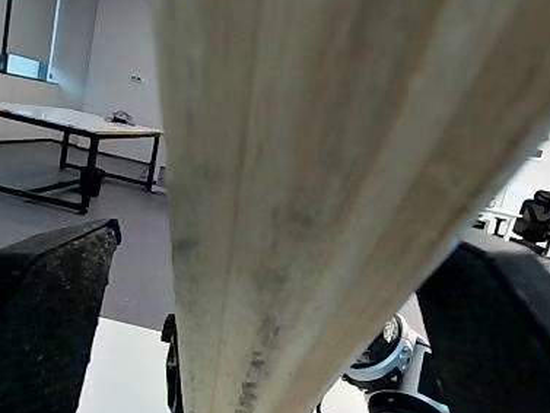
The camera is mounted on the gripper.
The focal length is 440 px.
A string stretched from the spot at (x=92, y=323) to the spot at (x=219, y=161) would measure 0.05 meters.
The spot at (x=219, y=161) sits 0.06 meters from the camera.
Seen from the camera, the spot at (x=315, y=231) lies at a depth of 0.06 meters.
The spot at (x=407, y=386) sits 0.35 meters from the camera.
